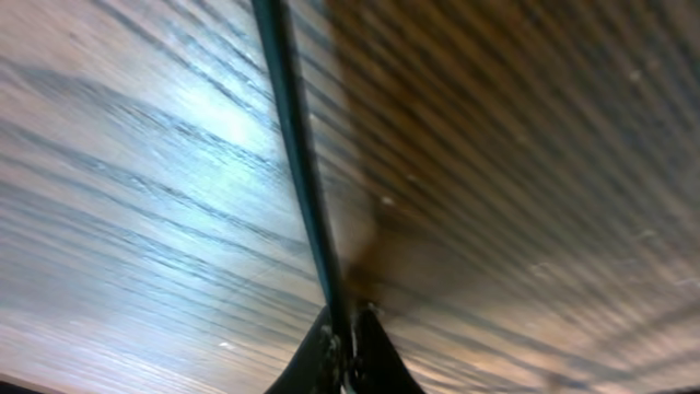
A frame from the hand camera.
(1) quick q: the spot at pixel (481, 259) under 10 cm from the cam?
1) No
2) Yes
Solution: 2
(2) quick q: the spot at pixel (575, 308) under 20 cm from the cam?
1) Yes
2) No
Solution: 1
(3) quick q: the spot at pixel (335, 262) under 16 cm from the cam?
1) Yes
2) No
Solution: 1
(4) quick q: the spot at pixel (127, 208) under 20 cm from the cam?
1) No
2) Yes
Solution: 2
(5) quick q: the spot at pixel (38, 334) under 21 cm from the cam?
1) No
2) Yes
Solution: 2
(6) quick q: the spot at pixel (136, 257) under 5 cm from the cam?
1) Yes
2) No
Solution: 2
